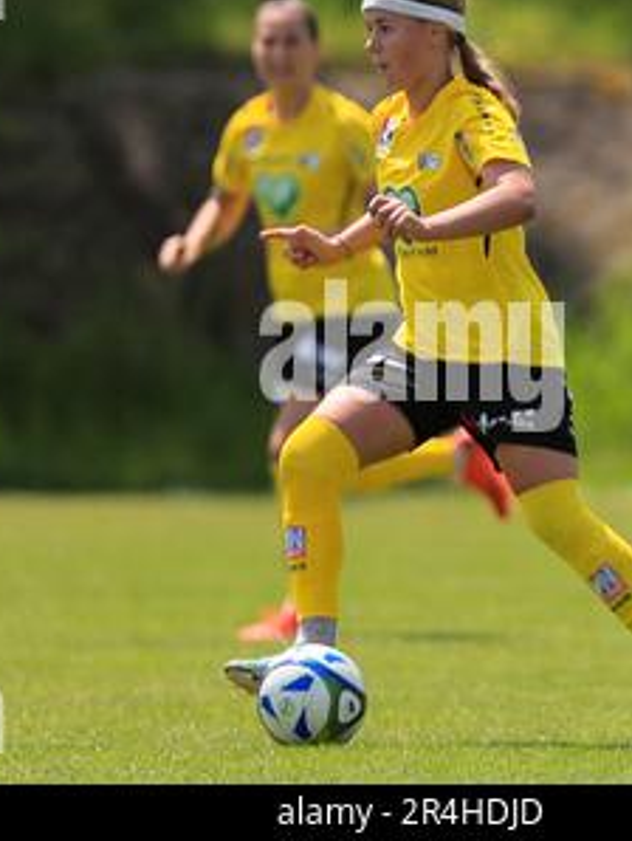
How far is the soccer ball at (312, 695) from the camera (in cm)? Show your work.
Edge pixels: (256, 695), (367, 695)
True size ≈ 31.7 cm
Size in the image = 367 − 256 = 111 px
Focal length ≈ 5980 px
Distance from the camera = focal length × true size / size in the image = 5980 × 31.7 / 111 = 1707.8 cm
